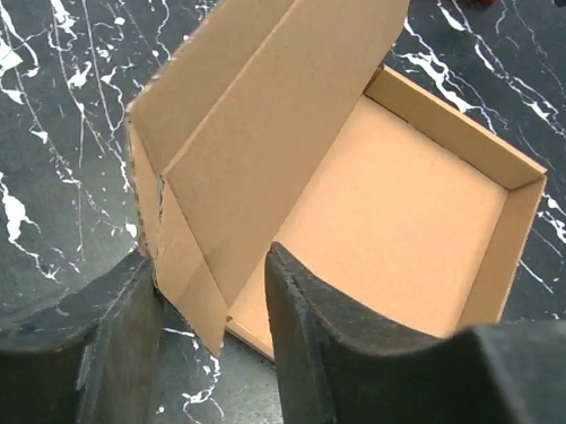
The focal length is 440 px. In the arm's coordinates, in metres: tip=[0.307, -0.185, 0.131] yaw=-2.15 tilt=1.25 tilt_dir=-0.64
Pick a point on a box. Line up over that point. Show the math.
Box: pixel (397, 206)
Where the gripper would land: (204, 266)
Error right in the image ≈ 0.144 m
Error up in the image ≈ 0.067 m
Image right, in the arm's axes = (cos(yaw), sin(yaw)) = (cos(-2.15), sin(-2.15)) = (-0.547, -0.837)
Image up, in the arm's axes = (-sin(yaw), cos(yaw)) = (0.837, -0.547)
Move = error right * image right + error up * image up = 0.144 * (-0.547, -0.837) + 0.067 * (0.837, -0.547) = (-0.023, -0.157) m
New position = tip + move = (0.307, -0.185) + (-0.023, -0.157) = (0.284, -0.342) m
Distance to move = sqrt((-0.023)^2 + (-0.157)^2) = 0.159 m
Lined up already (within 0.02 m)? 0.159 >= 0.02, so no
